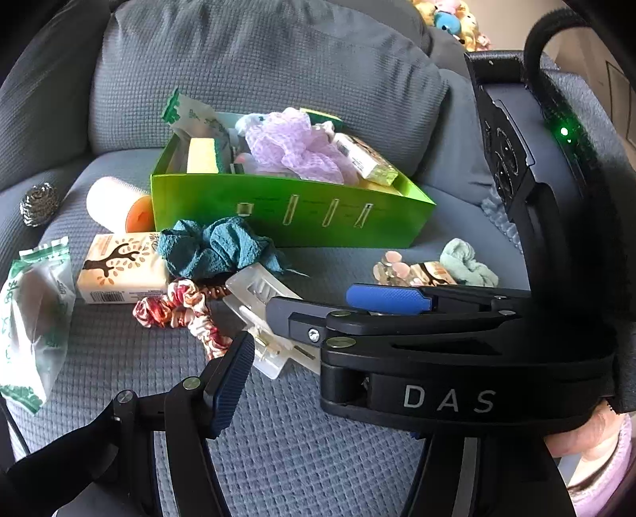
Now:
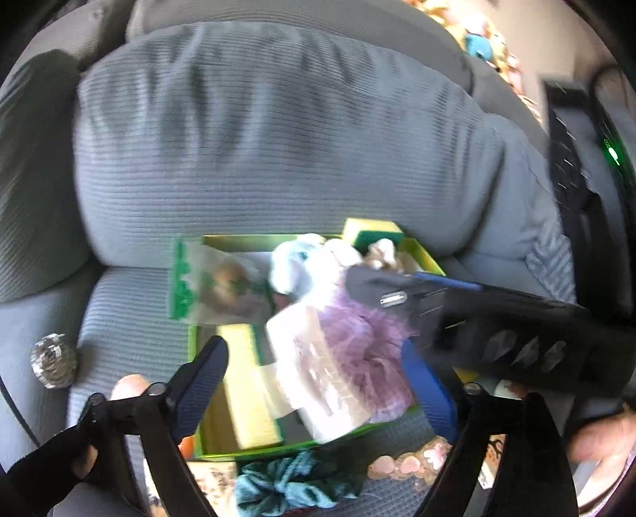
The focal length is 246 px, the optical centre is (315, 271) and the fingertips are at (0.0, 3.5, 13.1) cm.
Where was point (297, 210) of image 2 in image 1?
[260, 95]
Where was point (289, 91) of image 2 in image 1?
[266, 24]
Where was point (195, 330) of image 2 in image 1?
[175, 136]
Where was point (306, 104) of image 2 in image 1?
[277, 33]
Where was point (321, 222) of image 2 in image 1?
[279, 107]
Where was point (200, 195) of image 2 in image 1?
[193, 78]
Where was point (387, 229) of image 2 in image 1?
[329, 116]
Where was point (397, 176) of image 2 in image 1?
[342, 85]
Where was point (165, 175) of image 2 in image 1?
[171, 65]
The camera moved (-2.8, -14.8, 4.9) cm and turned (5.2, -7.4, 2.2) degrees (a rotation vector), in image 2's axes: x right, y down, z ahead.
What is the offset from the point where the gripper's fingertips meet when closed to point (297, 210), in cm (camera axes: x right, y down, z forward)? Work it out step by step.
In image 1: (260, 95)
Lens distortion: too large to triangulate
Depth ~ 24.5 cm
Right of the camera ~ -1.8 cm
Down from the camera ~ -6.3 cm
Offset = (right, down, depth) - fingertips = (-1.8, -6.3, 24.5) - (0.0, 3.5, 13.1) = (-1.8, -9.8, 11.4) cm
Between the fingers? no
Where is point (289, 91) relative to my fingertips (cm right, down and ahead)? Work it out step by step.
In image 1: (266, 24)
Lens distortion: too large to triangulate
Depth ~ 19.4 cm
Right of the camera ~ -2.6 cm
Down from the camera ~ -17.8 cm
Offset = (right, down, depth) - fingertips = (-2.6, -17.8, 19.4) - (0.0, 3.5, 13.1) = (-2.6, -21.3, 6.3) cm
Between the fingers? no
